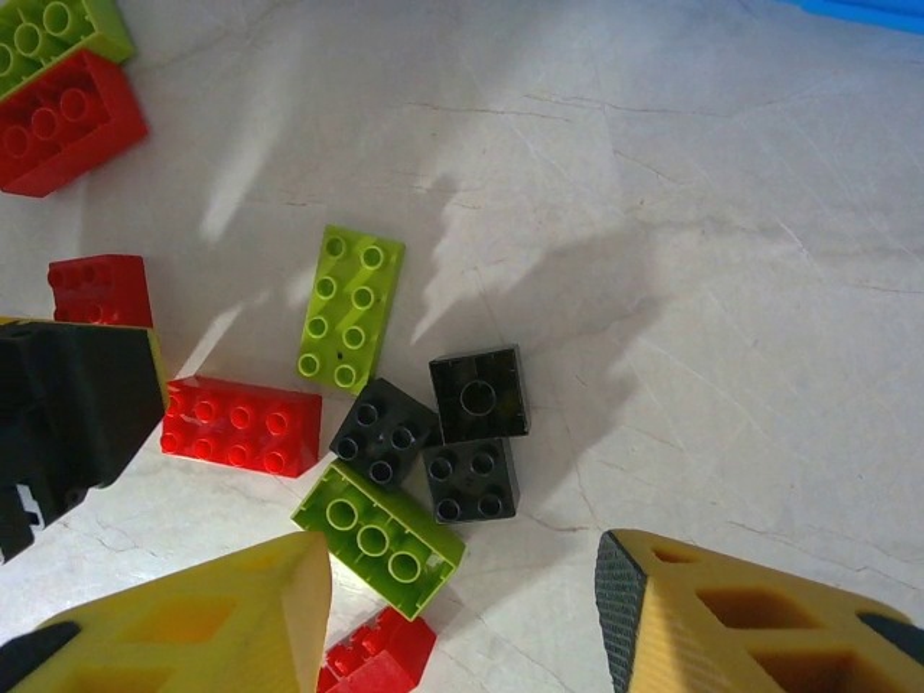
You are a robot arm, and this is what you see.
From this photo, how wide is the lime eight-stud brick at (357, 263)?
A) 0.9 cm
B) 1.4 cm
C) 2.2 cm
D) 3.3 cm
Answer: D
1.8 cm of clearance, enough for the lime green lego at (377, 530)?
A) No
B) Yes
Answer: A
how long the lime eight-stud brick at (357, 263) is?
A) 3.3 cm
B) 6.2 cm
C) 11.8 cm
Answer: B
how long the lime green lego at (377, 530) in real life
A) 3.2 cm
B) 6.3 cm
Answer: B
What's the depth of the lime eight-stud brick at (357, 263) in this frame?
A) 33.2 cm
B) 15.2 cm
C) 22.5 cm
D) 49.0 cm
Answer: C
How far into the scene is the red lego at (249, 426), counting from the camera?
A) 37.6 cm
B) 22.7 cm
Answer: B
